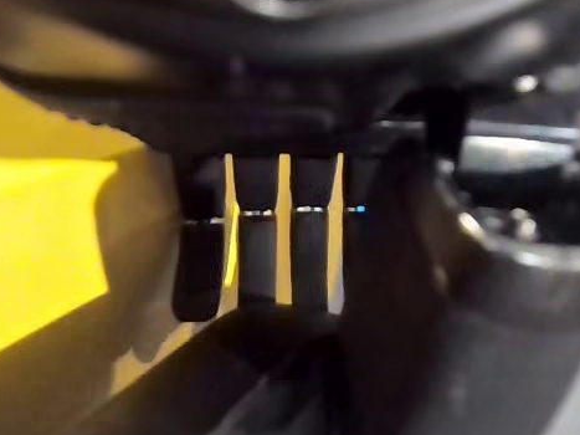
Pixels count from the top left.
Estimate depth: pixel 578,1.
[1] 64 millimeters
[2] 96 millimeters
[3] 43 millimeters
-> 3
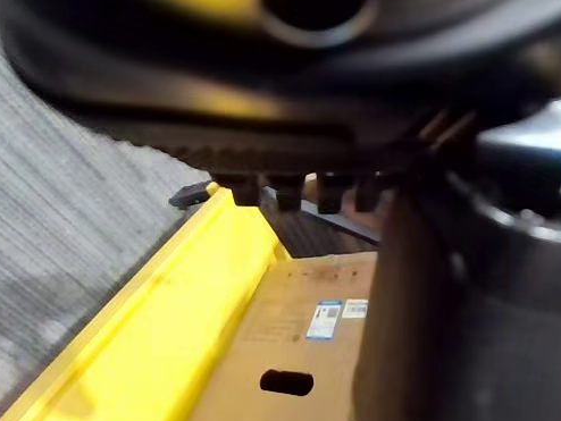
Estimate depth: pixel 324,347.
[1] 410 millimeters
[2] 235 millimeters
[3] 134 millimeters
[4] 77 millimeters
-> 1
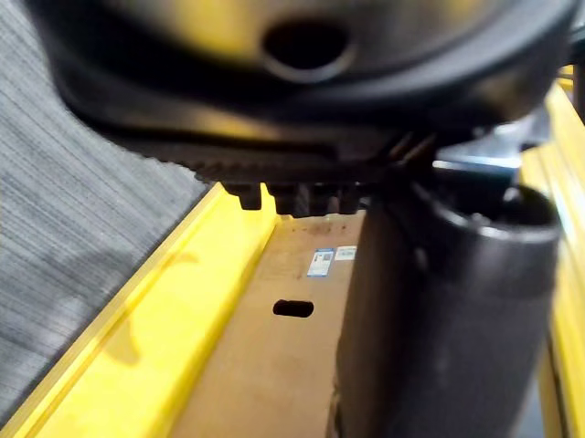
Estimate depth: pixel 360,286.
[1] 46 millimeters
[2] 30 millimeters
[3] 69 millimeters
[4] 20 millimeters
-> 3
